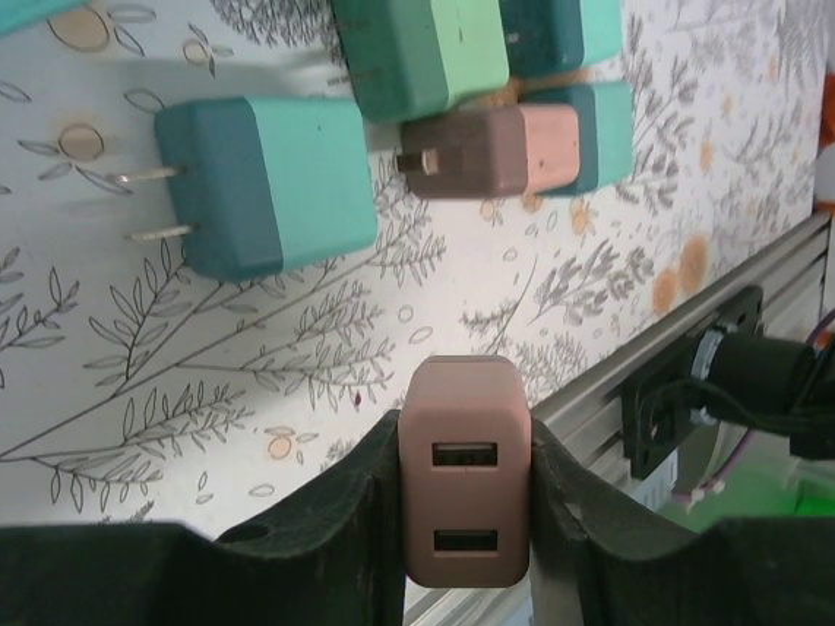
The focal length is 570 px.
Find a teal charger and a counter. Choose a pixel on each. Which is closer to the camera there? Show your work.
Teal charger: at (269, 182), depth ≈ 13.3 cm
Counter: at (176, 381), depth ≈ 15.3 cm
Depths: 13.3 < 15.3
Closer to the camera: teal charger
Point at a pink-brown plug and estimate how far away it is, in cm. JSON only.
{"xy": [464, 505], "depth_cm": 11.2}
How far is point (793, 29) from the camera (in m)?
0.419
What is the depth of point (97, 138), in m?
0.130
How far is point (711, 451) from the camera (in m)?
0.456
